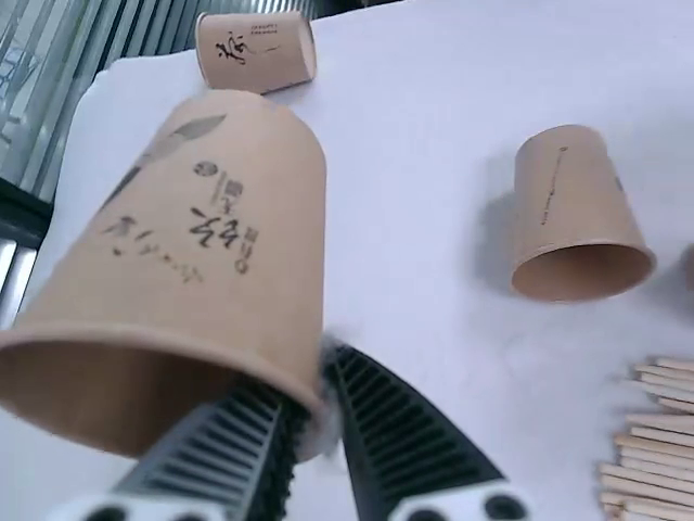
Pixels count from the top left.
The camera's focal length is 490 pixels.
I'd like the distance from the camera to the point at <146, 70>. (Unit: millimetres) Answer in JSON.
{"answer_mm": 439}
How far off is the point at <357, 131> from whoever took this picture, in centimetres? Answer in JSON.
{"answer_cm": 36.6}
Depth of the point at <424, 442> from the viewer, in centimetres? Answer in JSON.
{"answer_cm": 11.1}
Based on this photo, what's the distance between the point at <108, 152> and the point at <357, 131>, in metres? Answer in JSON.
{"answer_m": 0.221}
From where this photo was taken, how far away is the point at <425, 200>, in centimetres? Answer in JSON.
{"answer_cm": 33.2}
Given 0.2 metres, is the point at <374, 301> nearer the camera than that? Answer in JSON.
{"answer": false}
